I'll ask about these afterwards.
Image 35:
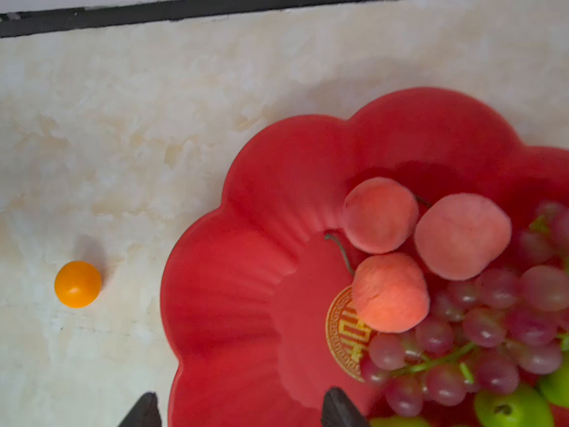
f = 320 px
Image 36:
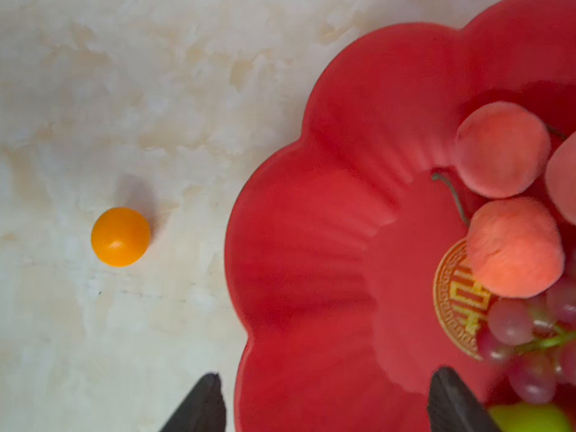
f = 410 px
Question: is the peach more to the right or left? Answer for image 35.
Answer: right

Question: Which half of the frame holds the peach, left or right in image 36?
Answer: right

